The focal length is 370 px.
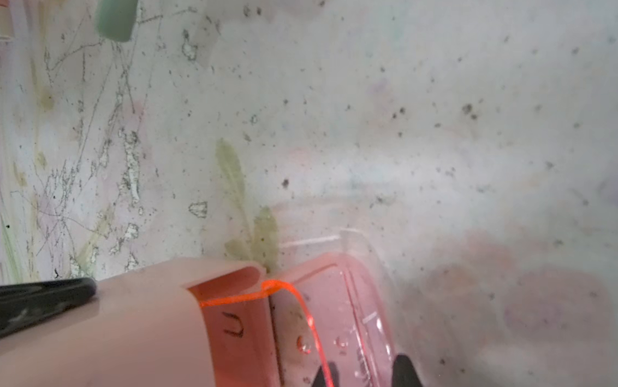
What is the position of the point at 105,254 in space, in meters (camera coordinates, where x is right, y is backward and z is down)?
(-0.125, -0.252, 0.035)

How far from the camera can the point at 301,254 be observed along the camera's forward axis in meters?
0.129

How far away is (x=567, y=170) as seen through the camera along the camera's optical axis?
0.069 meters

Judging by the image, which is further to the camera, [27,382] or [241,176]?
[241,176]

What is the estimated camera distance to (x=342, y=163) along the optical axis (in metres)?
0.111

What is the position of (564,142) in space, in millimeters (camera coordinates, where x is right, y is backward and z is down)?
(53, -69, -10)

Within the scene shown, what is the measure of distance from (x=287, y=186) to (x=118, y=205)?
0.140 metres

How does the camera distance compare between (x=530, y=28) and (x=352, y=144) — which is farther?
(x=352, y=144)

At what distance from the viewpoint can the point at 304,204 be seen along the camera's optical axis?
0.408 feet

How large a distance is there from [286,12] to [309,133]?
0.120 feet

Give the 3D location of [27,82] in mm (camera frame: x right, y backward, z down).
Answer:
(-212, -309, -80)

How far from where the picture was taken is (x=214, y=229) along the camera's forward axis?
16.3 centimetres

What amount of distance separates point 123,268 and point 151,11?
138 millimetres

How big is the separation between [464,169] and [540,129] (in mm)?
19

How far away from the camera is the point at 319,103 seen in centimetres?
11.3

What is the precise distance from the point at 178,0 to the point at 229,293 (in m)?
0.112

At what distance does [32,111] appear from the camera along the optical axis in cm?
30.9

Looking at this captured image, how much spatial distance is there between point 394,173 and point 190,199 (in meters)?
0.106

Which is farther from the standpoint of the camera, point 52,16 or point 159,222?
point 52,16

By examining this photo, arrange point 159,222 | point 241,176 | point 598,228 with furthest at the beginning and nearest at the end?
point 159,222 → point 241,176 → point 598,228

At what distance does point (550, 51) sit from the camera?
68 mm

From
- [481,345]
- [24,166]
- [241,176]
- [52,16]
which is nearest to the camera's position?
[481,345]

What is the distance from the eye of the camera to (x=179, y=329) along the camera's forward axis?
106 millimetres
